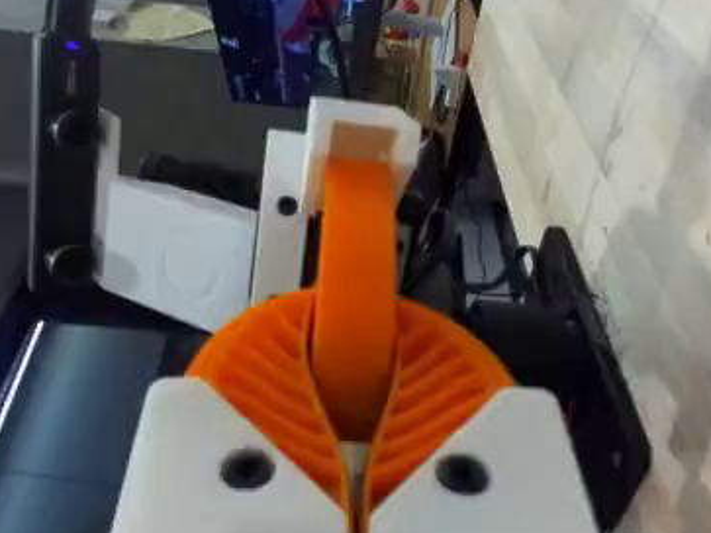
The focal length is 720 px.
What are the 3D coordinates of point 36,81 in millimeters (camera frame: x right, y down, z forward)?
(-146, -85, 324)

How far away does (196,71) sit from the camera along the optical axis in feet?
9.996

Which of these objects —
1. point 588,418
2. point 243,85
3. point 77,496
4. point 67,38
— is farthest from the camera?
point 77,496

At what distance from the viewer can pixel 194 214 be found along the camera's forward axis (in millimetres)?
314

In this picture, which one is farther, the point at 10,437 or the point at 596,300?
the point at 10,437

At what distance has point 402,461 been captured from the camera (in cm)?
12.0

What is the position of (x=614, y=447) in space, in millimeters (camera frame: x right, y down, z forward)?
(129, 91, 362)

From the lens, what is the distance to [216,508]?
10.3 centimetres

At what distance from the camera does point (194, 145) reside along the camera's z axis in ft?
10.604

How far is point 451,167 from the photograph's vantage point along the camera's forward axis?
1463mm

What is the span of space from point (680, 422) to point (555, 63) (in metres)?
0.315

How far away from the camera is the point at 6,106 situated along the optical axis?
9.911 feet

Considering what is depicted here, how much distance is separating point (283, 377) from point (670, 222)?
10.67 inches

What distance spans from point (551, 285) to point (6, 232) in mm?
3177

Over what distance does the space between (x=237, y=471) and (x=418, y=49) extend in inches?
80.29

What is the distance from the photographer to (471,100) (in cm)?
136.9

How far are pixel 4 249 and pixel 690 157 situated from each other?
127.43 inches

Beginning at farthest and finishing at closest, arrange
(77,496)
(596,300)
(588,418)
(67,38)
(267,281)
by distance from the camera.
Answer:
(77,496), (596,300), (588,418), (67,38), (267,281)

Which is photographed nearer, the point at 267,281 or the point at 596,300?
the point at 267,281

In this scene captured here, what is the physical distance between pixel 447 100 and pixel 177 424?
143.6 cm

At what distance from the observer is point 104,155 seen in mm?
334

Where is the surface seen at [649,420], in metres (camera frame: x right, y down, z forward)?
(0.141, 0.074, 0.349)

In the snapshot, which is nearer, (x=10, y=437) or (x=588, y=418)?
(x=588, y=418)
